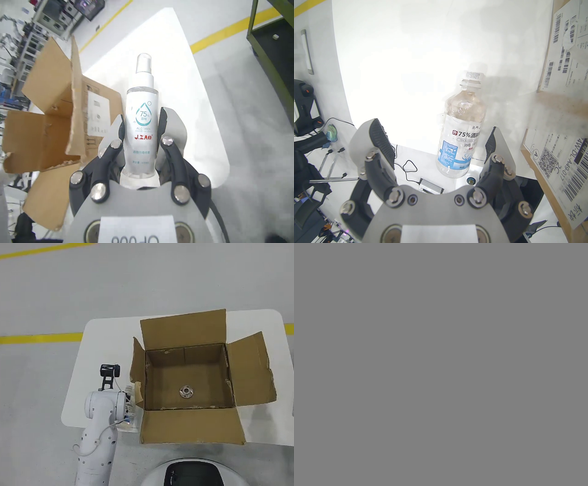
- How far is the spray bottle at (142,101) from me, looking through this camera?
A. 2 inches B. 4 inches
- B
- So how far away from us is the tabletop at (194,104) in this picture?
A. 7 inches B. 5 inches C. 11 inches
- C
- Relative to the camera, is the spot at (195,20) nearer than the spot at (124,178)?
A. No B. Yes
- A
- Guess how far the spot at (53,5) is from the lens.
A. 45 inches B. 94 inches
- B
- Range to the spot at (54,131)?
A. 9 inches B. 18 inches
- B
